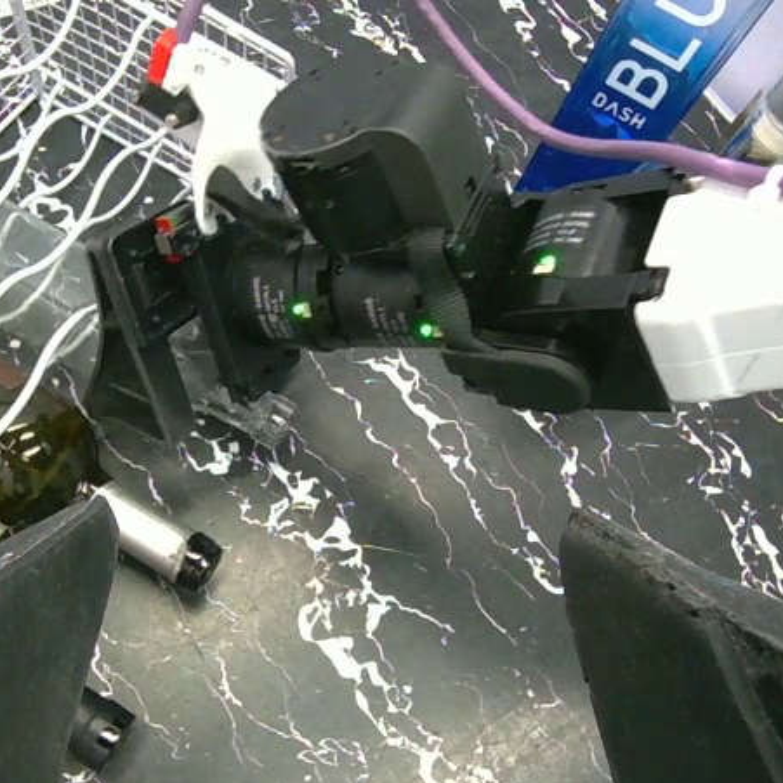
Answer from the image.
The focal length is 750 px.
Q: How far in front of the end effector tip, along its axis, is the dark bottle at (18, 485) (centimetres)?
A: 12.7 centimetres
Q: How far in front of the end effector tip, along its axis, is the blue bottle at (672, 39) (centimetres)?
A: 29.3 centimetres
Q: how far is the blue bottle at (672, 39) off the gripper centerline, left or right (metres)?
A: Right 0.162 metres
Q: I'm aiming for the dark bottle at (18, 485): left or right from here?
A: Left
